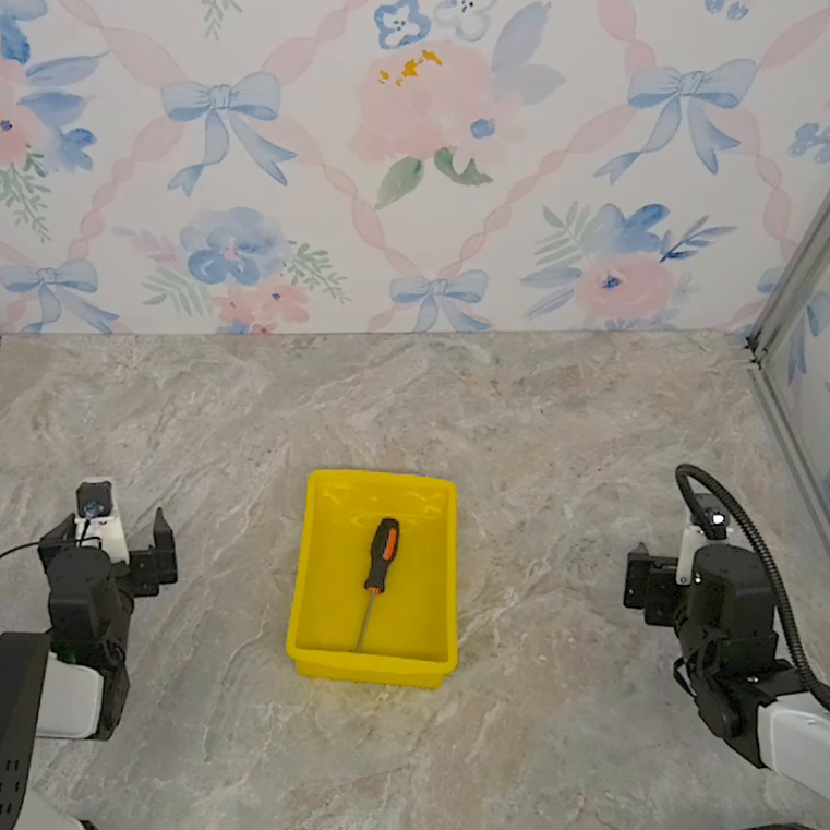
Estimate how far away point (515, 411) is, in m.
1.146
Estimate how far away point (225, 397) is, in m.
1.158
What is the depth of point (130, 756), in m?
0.852
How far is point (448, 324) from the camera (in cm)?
124.6
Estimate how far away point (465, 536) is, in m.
1.017
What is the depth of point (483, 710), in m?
0.883
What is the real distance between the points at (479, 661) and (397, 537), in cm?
17.2
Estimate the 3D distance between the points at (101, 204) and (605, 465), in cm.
75.4
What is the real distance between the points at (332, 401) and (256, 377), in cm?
12.0
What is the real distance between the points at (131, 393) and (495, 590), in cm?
57.4
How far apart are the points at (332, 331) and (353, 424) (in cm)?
18.1
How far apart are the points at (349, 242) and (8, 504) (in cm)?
57.3
